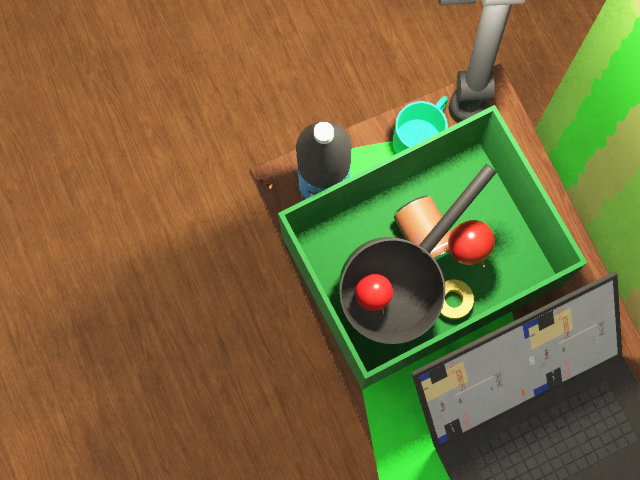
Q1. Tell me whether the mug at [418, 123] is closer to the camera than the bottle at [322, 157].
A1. Nope

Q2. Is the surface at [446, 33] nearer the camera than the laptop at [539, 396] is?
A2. Nope

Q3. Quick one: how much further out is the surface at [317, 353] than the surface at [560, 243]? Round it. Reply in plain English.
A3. Approximately 0.8 meters.

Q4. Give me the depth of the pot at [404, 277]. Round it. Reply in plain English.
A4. Its depth is about 1.9 meters.

